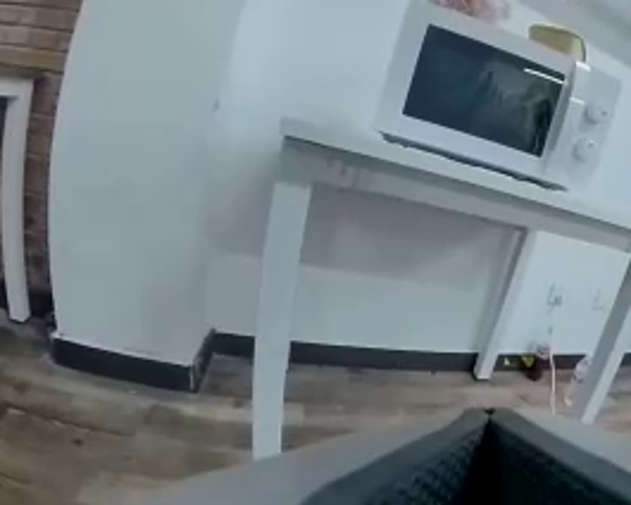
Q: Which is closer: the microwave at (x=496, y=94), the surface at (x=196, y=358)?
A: microwave at (x=496, y=94)
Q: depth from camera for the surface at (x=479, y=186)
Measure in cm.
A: 47.8
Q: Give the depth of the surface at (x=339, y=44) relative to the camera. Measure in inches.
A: 37.2
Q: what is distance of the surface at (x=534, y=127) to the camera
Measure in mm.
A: 522
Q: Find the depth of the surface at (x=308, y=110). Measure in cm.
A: 100.6
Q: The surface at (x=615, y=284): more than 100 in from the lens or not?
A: no
